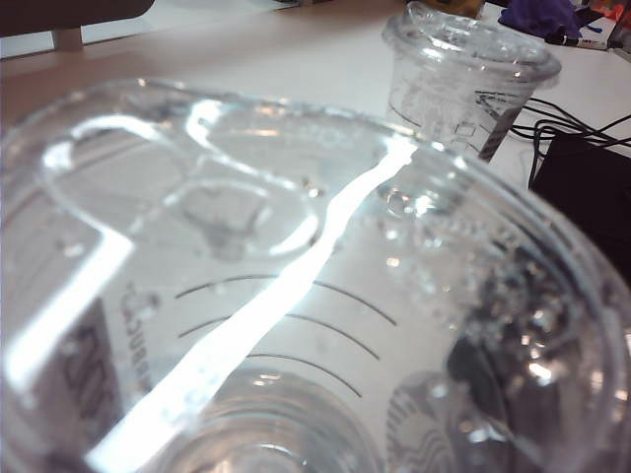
**Find the distance between pixel [539, 145] and the camera.
(1) 0.306 metres
(2) 0.436 metres
(3) 0.215 metres**
(2) 0.436 metres

**Find the distance between pixel [566, 195] and the camera.
(1) 0.353 metres
(2) 1.428 metres
(3) 0.710 metres
(4) 0.175 metres**
(1) 0.353 metres

**Find the distance between pixel [349, 396] and the camera.
(1) 0.021 metres
(2) 0.200 metres
(3) 0.044 metres
(4) 0.094 metres**
(2) 0.200 metres

**Find the distance between pixel [518, 16] and the camera.
(1) 0.864 metres
(2) 2.463 metres
(3) 1.737 metres
(4) 1.225 metres**
(1) 0.864 metres

**Find the distance between pixel [587, 18] and the camera.
(1) 0.326 metres
(2) 1.061 metres
(3) 0.589 metres
(4) 1.914 metres**
(2) 1.061 metres

**Find the distance between pixel [163, 48] and the camera.
(1) 0.218 metres
(2) 0.460 metres**
(2) 0.460 metres

